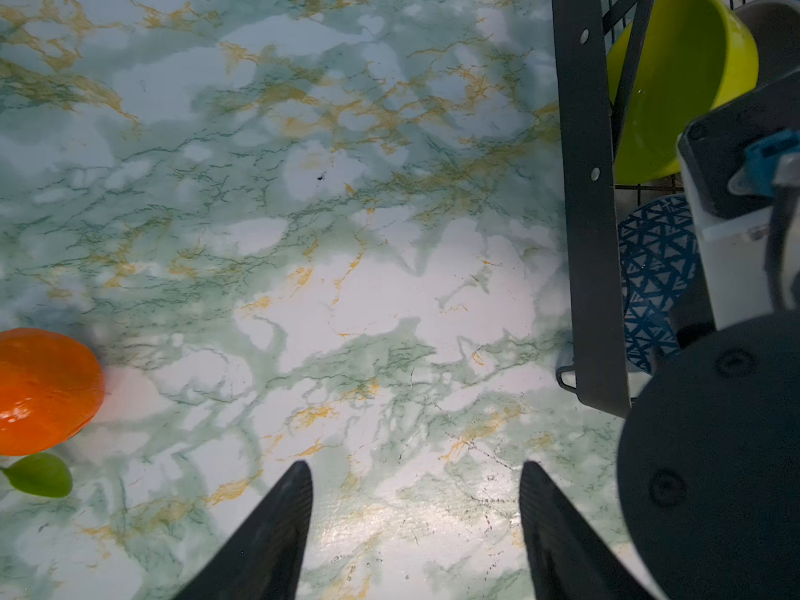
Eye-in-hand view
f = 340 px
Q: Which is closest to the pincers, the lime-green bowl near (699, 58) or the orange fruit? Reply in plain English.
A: The orange fruit sits closer.
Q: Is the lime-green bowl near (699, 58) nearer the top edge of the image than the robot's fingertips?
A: Yes.
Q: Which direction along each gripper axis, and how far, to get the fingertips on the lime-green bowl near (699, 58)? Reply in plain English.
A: Move 187 mm to the right, 112 mm up and 194 mm forward.
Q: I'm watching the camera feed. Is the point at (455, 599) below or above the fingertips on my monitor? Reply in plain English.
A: In the shot, the point at (455, 599) is below the fingertips.
